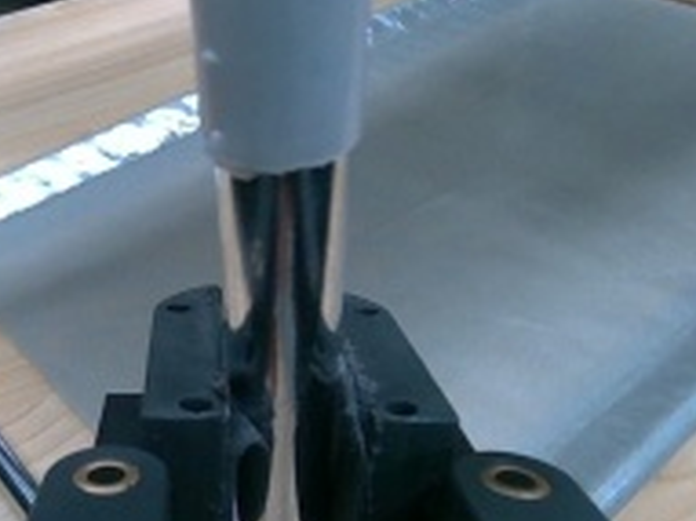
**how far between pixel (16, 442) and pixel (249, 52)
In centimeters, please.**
19.8 cm

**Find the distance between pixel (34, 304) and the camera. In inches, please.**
10.9 in

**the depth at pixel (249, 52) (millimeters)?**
69 mm

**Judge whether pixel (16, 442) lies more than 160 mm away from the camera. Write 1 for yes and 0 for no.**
1

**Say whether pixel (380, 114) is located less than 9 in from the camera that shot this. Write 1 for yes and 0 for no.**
0

